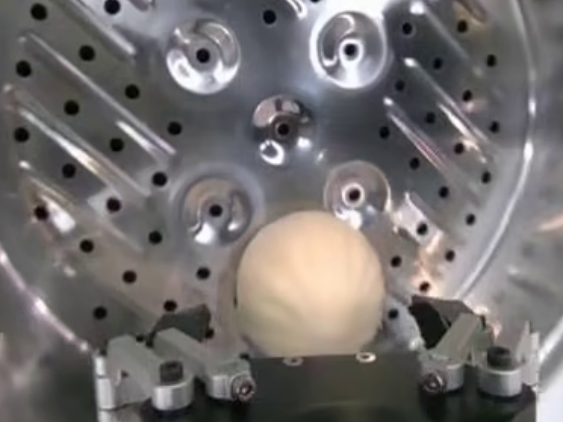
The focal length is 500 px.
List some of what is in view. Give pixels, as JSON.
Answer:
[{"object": "baozi", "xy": [309, 283]}]

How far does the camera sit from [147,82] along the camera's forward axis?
22.2 cm

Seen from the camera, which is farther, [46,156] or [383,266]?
[383,266]

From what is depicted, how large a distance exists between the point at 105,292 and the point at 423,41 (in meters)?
0.197

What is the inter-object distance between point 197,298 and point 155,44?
0.125m

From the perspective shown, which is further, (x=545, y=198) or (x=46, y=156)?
(x=545, y=198)

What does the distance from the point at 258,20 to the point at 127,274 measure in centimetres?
13.4

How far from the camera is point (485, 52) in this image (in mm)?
255

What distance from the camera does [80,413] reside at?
195mm

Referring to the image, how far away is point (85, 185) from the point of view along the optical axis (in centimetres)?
22.4

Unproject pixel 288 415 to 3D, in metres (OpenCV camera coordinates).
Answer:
(0.002, 0.056, 0.138)

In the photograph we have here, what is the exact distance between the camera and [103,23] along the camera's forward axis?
0.700ft

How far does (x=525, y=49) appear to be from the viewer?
0.843ft

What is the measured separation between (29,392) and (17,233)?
0.070m

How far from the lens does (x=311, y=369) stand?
0.158 meters

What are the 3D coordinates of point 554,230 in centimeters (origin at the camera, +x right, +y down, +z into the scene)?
(13.7, 1.0, 24.8)

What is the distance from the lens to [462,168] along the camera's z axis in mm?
267
